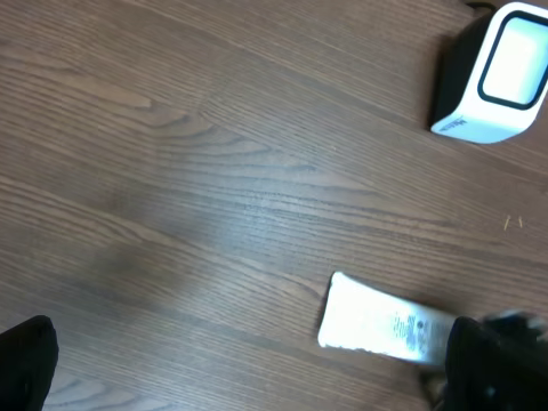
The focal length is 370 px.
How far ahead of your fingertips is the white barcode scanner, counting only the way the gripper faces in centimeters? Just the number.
31.8
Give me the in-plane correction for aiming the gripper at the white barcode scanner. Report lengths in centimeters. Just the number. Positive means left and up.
[-25.3, 4.7]
